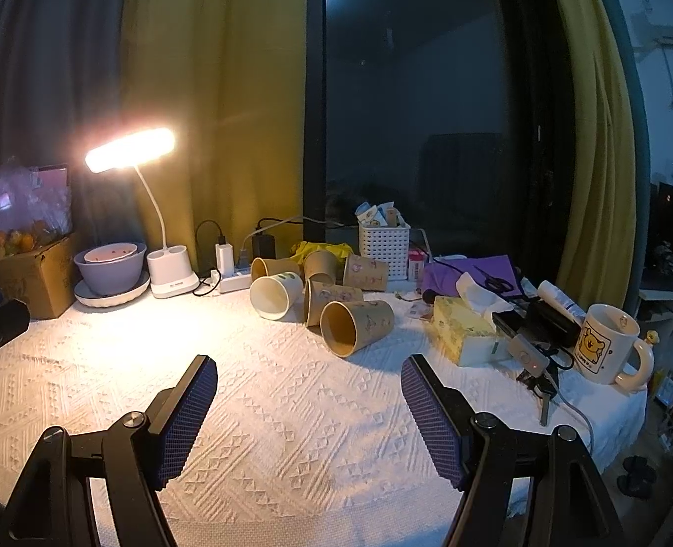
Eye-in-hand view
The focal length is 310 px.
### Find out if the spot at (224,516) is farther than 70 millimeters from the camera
yes

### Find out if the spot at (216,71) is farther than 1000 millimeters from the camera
no

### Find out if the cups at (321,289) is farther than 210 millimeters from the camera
yes

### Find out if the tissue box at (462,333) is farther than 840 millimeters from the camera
no

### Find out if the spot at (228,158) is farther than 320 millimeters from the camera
yes

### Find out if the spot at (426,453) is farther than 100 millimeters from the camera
yes

